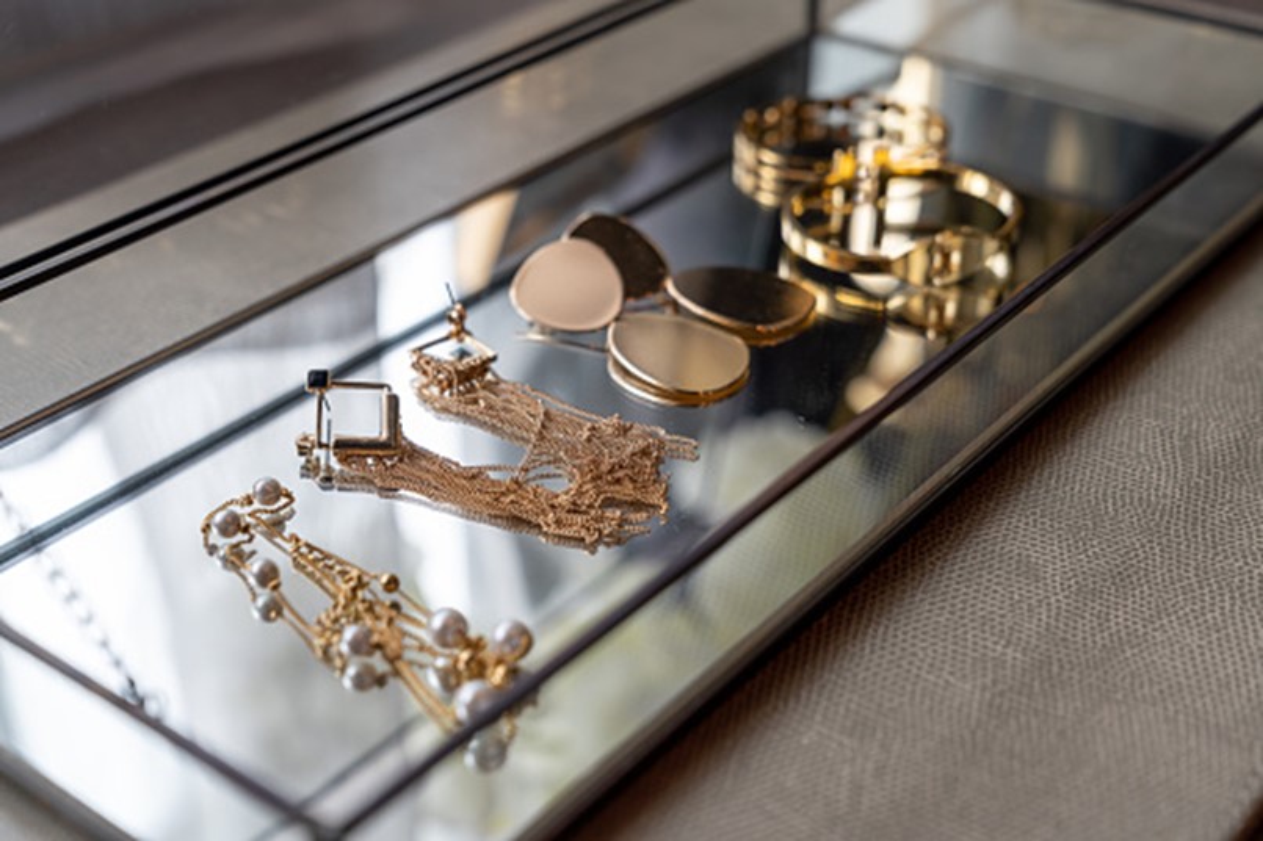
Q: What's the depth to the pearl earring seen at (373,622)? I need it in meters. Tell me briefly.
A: It's roughly 0.548 meters from the lens.
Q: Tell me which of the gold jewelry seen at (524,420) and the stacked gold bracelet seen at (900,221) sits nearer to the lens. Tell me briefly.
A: The nearer one is the gold jewelry.
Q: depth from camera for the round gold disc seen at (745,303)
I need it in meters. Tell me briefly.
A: Depth: 0.646 meters.
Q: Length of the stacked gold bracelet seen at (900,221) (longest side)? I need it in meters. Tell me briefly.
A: It comes to about 0.060 meters.
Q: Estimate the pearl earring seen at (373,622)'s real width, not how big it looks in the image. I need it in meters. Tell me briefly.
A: Best guess: 0.022 meters.
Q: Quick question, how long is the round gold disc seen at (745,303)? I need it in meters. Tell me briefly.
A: About 0.035 meters.
